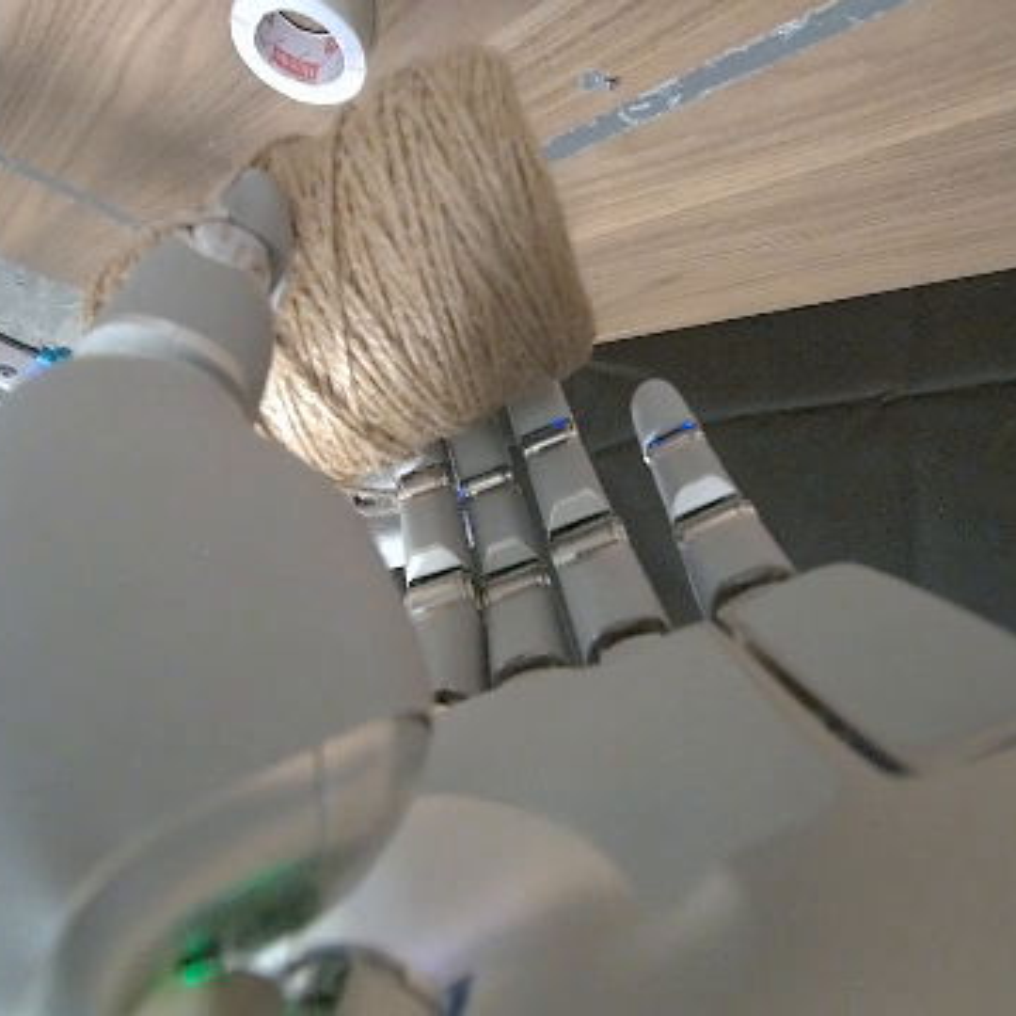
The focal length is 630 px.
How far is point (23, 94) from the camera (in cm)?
41.7
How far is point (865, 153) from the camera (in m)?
0.355
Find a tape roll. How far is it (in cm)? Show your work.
Position in the image: (303, 40)
Endpoints: (238, 52), (368, 52)
Apparent size = 368 - 238 = 130 px
Physical size ≈ 6.7 cm
Distance = focal length * physical size / apparent size = 630 * 6.7 / 130 = 32.5 cm
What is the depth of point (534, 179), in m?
0.114
